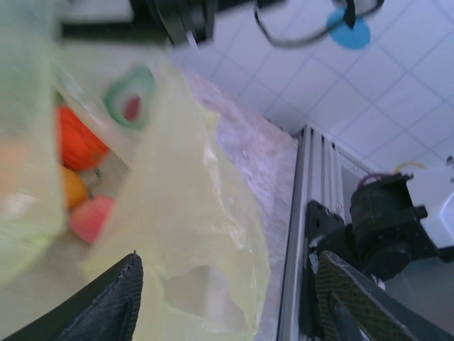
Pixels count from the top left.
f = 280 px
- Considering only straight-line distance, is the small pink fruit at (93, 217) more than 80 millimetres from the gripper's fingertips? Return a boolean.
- True
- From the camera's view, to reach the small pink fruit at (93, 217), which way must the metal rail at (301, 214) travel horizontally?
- Left
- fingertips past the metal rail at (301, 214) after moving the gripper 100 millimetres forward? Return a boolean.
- False
